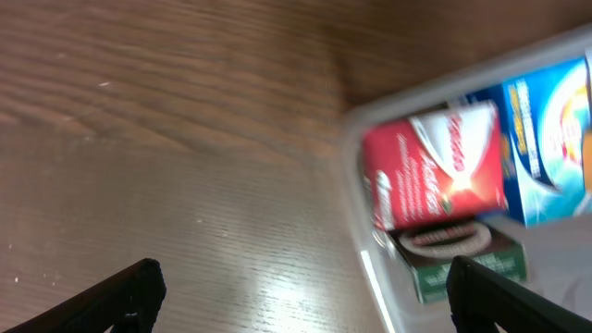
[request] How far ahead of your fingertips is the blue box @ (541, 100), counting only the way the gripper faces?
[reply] Around 12.2 centimeters forward.
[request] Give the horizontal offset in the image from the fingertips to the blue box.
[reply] It comes to 15.8 centimeters right.
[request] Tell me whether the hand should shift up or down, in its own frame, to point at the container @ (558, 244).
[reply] You'd move down.
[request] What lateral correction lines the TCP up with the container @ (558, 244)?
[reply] 20.4 centimeters right or so.
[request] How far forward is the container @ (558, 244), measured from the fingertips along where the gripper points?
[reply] Approximately 11.3 centimeters.
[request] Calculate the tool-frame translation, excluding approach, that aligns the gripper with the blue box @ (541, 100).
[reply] You'd move 15.8 centimeters right and 2.7 centimeters up.
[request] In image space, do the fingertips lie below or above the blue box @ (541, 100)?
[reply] In the picture, the fingertips are below the blue box @ (541, 100).
